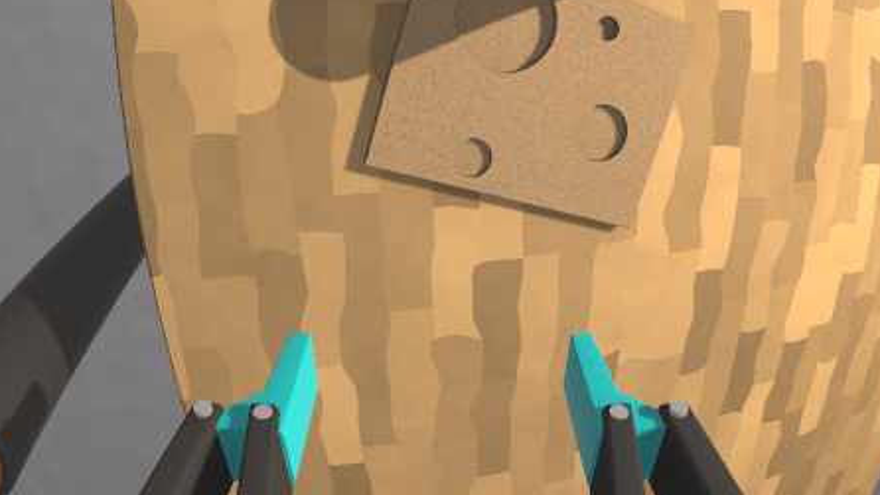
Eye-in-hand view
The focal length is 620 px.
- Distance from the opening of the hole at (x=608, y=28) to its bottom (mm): 7
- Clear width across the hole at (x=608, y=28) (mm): 13
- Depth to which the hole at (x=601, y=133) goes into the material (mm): 5
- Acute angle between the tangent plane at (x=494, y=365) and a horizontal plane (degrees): 0
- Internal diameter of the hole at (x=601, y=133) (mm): 32
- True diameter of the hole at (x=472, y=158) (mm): 21
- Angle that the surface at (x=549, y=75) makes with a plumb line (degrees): 90
